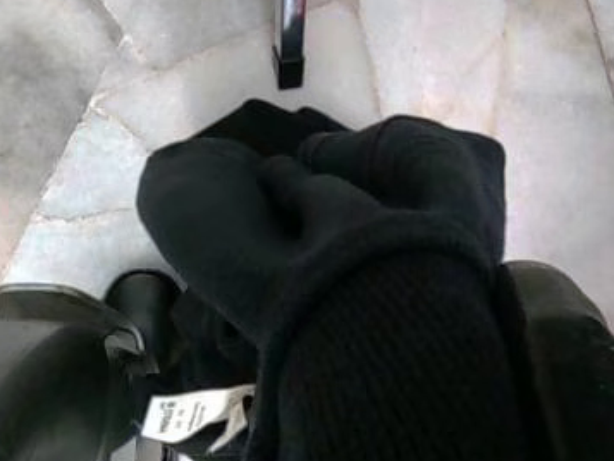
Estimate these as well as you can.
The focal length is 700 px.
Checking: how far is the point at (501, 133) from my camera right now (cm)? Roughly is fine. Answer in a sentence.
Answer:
Relative to the camera, the point at (501, 133) sits at a depth of 67 centimeters.
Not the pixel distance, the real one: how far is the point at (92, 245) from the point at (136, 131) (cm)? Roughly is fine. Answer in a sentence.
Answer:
The point at (136, 131) lies at a distance from the point at (92, 245) of about 10 centimeters.
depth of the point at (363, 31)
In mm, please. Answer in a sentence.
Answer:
The range from the camera to the point at (363, 31) is 635 millimeters.
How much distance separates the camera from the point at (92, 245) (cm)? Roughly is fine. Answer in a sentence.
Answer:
From the lens, the point at (92, 245) is about 61 centimeters away.
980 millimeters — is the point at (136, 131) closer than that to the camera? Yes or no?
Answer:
Yes.
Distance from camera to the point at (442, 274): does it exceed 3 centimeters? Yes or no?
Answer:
Yes.
